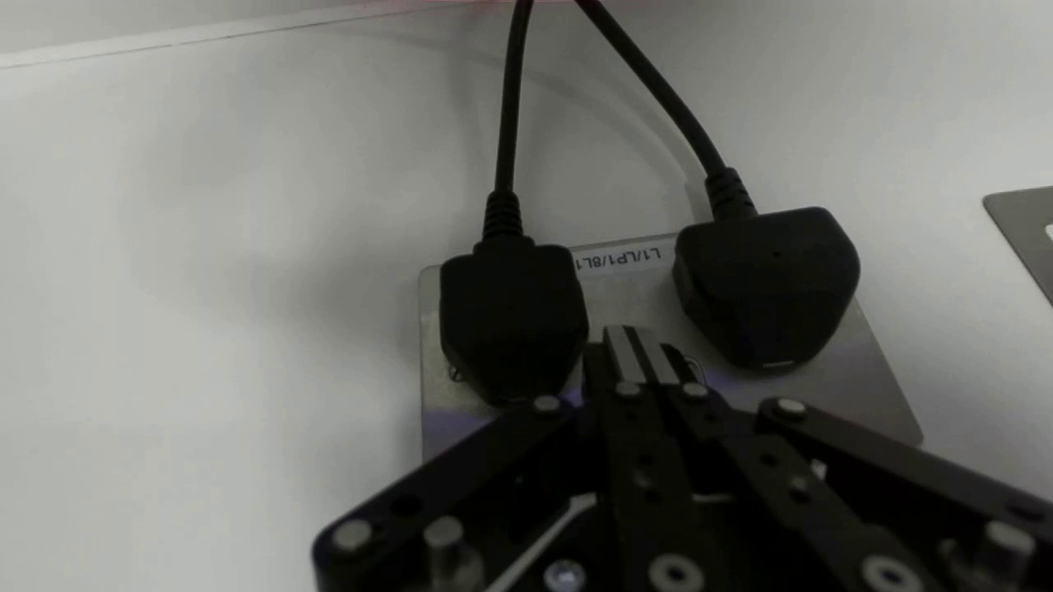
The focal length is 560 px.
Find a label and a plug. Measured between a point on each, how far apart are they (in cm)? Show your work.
Label: at (648, 253), depth: about 20.4 cm
Plug: at (513, 317), depth: about 16.8 cm
Offset across the image: about 5.3 cm
Depth offset = 20.4 - 16.8 = 3.6 cm
Straight-line distance = sqrt(offset across the image^2 + depth offset^2) = sqrt(5.3^2 + 3.6^2) = 6.4 cm
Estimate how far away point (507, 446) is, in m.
0.106
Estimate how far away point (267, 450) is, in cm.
18.1
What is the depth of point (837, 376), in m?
0.176
